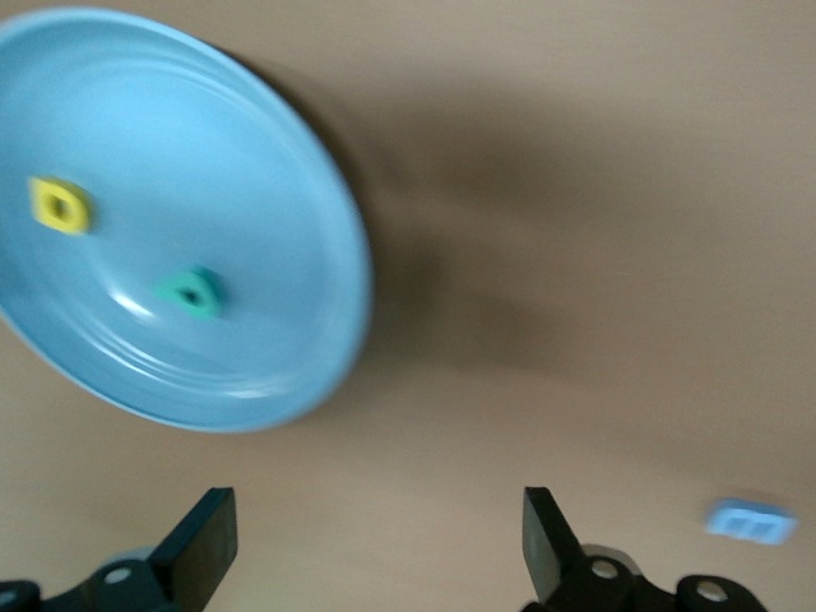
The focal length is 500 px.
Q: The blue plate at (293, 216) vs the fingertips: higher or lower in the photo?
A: In the photo, the blue plate at (293, 216) appears higher than the fingertips.
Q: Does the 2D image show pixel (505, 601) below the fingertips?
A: Yes.
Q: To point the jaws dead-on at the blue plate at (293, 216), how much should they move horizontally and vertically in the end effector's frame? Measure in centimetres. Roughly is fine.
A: It's 4cm left and 10cm up.
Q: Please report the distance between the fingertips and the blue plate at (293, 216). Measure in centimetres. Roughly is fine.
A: Something like 13cm.
